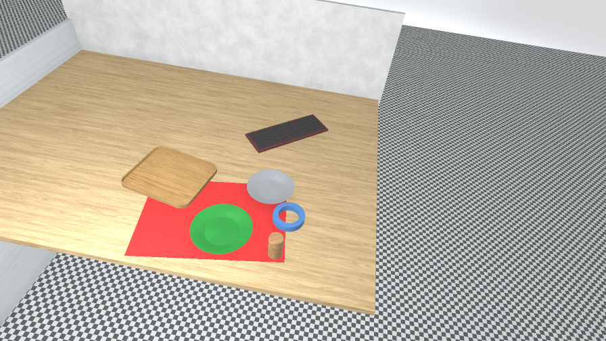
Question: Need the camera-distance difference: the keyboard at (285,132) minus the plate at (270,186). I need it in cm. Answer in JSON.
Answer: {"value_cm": 22}

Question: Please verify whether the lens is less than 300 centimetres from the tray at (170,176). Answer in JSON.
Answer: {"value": true}

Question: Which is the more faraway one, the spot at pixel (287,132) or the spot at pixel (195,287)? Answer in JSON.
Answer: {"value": "spot at pixel (195,287)"}

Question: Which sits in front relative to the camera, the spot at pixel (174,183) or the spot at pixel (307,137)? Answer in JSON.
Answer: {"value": "spot at pixel (174,183)"}

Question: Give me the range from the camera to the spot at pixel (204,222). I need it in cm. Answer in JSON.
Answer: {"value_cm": 122}

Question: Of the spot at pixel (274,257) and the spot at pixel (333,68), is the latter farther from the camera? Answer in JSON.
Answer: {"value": true}

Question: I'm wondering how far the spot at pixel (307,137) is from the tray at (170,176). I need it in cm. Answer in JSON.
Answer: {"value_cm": 61}

